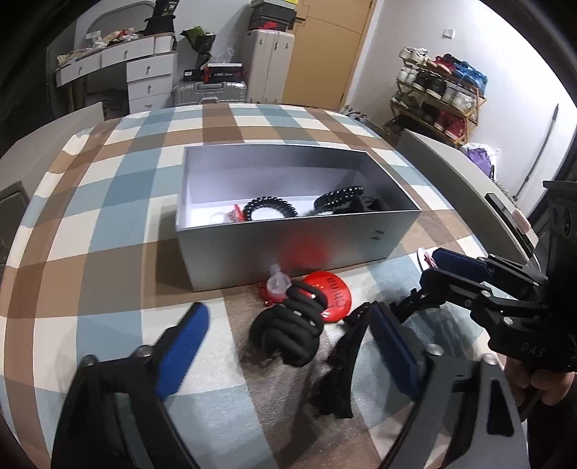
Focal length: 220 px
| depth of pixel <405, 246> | 225 mm |
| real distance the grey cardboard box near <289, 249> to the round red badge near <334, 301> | 54 mm |
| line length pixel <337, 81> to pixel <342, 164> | 2375 mm |
